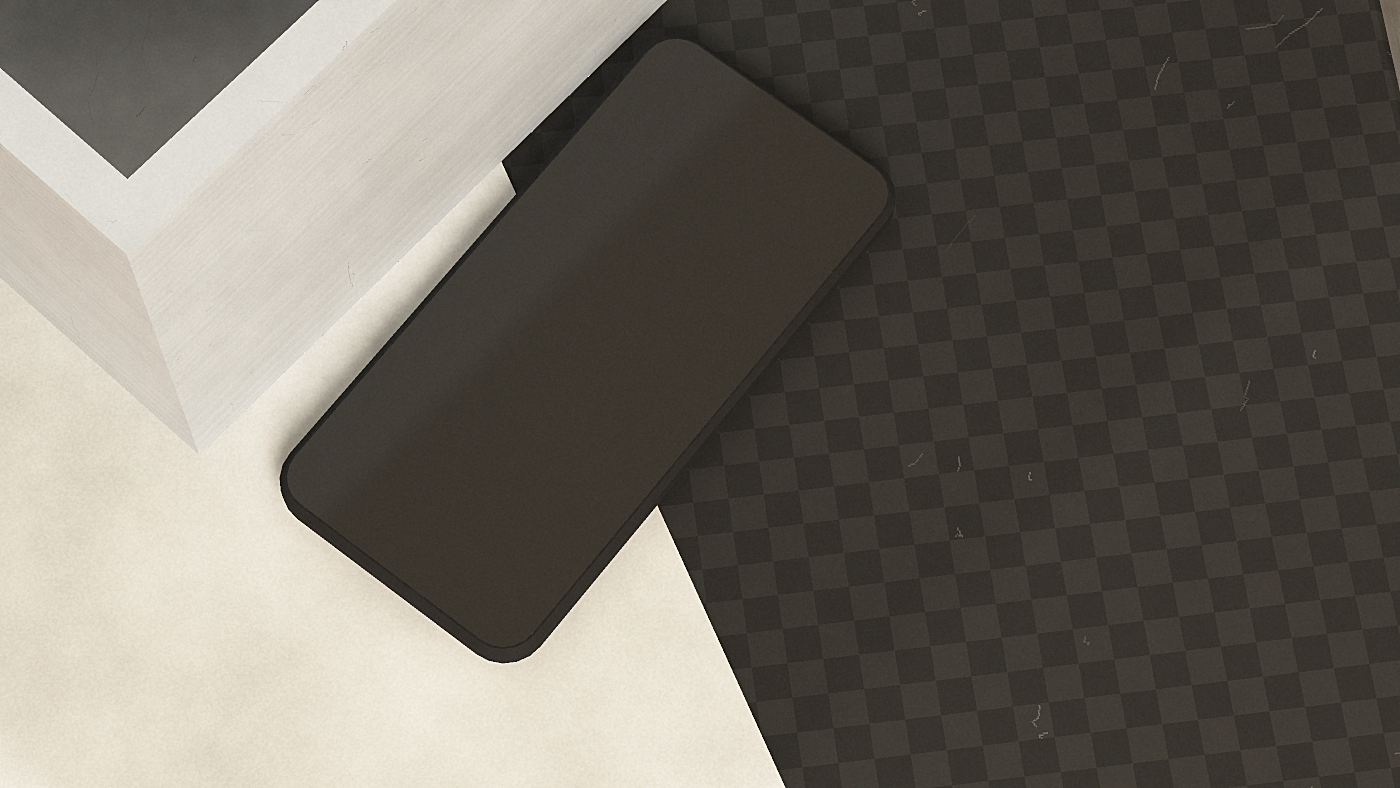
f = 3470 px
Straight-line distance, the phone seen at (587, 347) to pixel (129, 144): 12.8 cm.
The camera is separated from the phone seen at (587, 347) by 84.1 cm.
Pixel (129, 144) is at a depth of 86.6 cm.
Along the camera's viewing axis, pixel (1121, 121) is 87.5 cm out.
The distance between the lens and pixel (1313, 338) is 85.3 cm.
